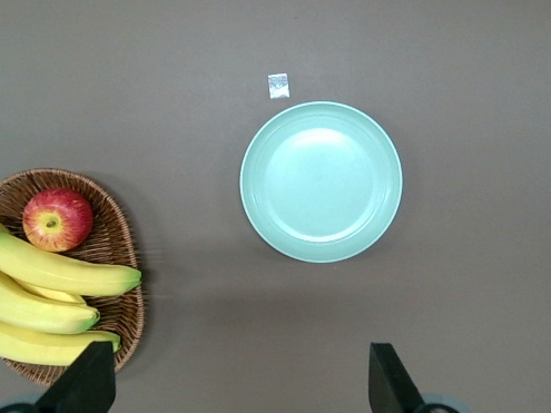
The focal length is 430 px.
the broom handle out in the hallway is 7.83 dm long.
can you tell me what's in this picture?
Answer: a wicker basket holding an apple and some bananas sits on a grey surface near an empty light teal plate, with two dark gripper fingers at the bottom edge.
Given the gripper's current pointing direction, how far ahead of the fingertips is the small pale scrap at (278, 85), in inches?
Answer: 15.5 in
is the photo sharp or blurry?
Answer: it looks fairly sharp overall.
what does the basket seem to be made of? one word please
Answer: wicker
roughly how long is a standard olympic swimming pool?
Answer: about 50 metres
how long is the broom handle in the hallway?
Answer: 7.83 dm
